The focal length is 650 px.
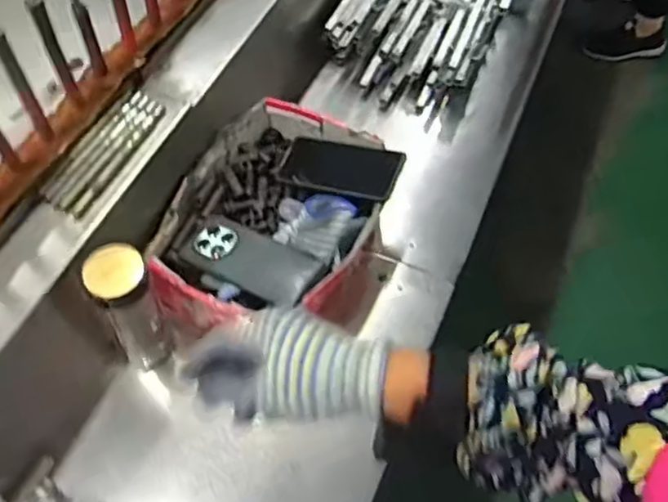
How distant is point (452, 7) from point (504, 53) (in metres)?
0.124

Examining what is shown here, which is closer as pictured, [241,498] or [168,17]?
[241,498]

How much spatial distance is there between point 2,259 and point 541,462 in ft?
1.830

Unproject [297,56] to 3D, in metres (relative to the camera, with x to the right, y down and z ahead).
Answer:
(-0.058, -0.312, 1.048)

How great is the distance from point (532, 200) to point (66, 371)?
4.293ft

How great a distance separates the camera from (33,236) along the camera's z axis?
0.704 meters

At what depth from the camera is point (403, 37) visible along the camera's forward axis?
1.046 meters

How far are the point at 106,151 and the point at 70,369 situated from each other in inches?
9.51

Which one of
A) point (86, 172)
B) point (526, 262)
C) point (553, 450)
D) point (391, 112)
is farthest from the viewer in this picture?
point (526, 262)

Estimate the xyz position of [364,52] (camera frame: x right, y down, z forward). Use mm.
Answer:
(50, -322, 1063)

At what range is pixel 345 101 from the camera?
105.4cm

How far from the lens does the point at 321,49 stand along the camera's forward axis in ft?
3.625

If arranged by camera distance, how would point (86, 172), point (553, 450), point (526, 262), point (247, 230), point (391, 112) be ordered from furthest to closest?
1. point (526, 262)
2. point (391, 112)
3. point (247, 230)
4. point (86, 172)
5. point (553, 450)

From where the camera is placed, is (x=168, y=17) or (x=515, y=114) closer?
(x=168, y=17)

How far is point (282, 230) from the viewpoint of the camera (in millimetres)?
782

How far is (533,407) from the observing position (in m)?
0.379

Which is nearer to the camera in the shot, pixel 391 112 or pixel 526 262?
pixel 391 112

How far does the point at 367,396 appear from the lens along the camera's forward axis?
0.409m

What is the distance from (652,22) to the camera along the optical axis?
2.191 metres

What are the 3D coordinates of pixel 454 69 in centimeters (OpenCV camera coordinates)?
(18.3, -27.4, 99.1)

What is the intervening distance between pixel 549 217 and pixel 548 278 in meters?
0.162

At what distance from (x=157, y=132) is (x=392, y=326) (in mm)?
368

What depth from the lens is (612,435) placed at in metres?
0.366
